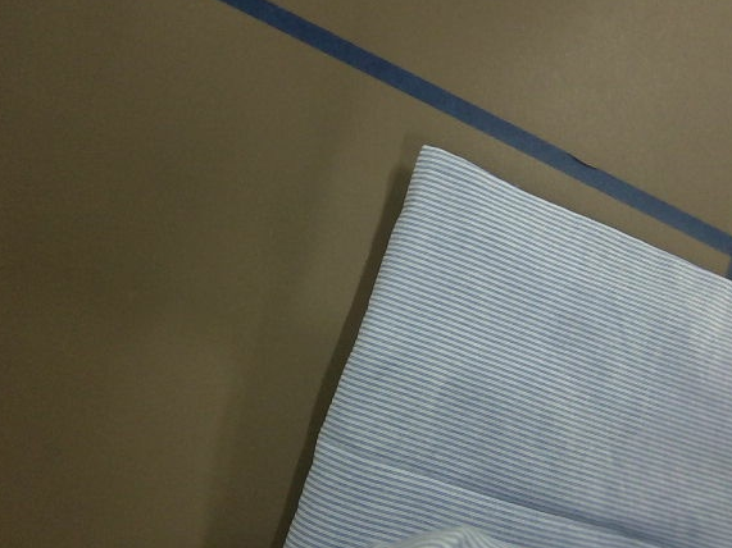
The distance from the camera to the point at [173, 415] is 9.6 inches.
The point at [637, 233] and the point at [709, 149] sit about 2.4 inches from each other.
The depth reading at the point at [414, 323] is 10.1 inches.
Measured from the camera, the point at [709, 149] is 11.8 inches away.
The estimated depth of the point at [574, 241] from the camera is 10.8 inches.
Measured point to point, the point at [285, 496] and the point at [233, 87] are 6.9 inches apart.
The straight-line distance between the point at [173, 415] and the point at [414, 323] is 4.2 inches.
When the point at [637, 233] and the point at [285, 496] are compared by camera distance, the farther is the point at [637, 233].
